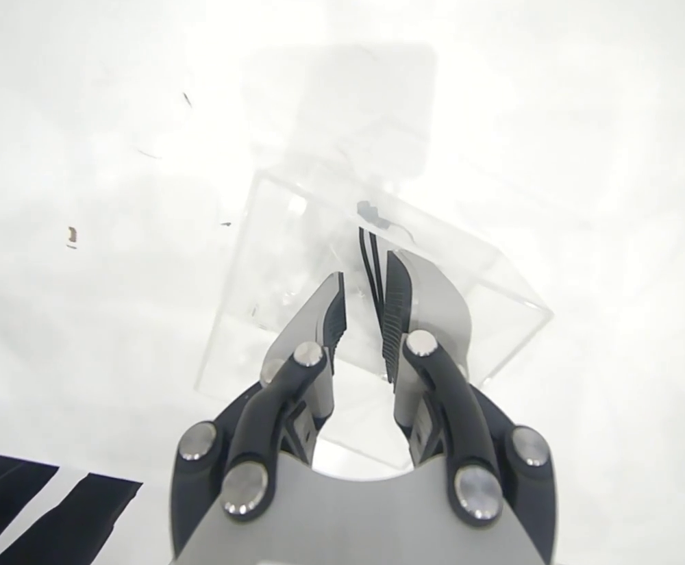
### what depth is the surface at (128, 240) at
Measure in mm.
148

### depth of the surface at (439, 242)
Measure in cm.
12.3

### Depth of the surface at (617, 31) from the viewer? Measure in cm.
8.2

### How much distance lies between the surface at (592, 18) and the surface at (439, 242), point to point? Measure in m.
0.081

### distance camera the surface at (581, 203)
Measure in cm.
10.6

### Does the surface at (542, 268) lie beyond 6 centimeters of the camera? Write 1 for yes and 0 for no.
1

